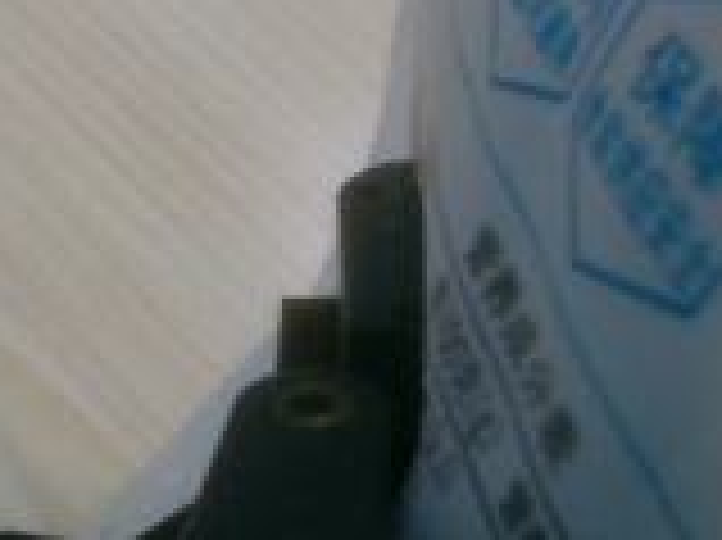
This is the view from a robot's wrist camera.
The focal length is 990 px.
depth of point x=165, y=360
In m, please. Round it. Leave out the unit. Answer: 0.20
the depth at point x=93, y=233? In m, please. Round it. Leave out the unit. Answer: 0.21
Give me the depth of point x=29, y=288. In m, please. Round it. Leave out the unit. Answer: 0.20
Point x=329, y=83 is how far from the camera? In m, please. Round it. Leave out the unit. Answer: 0.30
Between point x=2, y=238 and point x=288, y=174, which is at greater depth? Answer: point x=288, y=174
